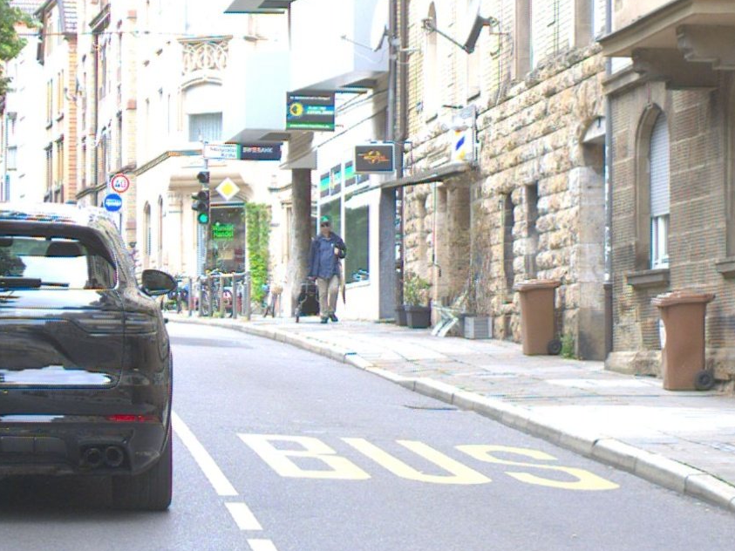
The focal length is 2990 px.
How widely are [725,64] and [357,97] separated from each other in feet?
96.8

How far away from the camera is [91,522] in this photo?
1536 centimetres

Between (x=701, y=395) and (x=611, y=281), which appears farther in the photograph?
(x=611, y=281)

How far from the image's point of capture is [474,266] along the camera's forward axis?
156 ft

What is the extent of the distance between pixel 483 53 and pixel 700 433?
77.3 feet

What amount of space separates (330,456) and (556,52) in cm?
2068

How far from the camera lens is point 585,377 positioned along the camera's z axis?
31168 mm

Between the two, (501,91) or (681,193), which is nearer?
(681,193)

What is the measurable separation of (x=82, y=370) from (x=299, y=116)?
4763 centimetres

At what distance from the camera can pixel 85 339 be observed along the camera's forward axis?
14785 mm

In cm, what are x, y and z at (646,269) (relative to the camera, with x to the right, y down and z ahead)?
(306, -6, 3304)

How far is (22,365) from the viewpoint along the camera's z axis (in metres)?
14.7

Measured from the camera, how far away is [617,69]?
3541 centimetres

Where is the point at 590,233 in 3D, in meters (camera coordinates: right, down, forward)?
(2.74, -0.52, 36.97)

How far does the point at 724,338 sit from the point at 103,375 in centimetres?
1440

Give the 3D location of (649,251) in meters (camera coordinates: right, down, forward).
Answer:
(3.08, -0.26, 32.98)

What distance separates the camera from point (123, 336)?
48.7ft

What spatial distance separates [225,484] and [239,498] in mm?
1027

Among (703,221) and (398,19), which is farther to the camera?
(398,19)

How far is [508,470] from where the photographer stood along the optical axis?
20.5 metres

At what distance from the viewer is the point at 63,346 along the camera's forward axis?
48.4 feet

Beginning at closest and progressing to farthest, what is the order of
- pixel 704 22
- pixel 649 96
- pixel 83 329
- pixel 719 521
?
1. pixel 83 329
2. pixel 719 521
3. pixel 704 22
4. pixel 649 96

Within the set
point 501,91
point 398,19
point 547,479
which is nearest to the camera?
point 547,479
